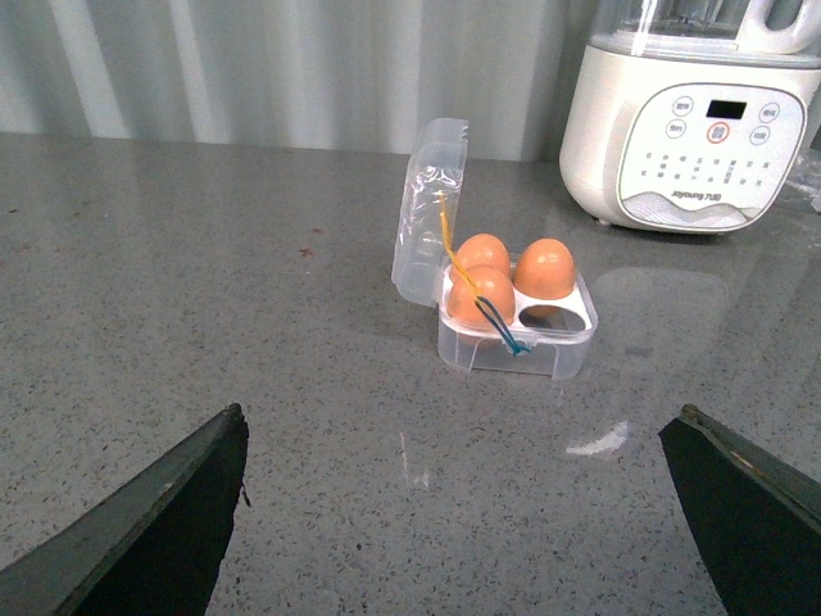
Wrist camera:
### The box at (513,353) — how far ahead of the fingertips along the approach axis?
0.179 meters

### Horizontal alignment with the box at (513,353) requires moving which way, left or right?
Right

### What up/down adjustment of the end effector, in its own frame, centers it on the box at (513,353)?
0.105 meters down

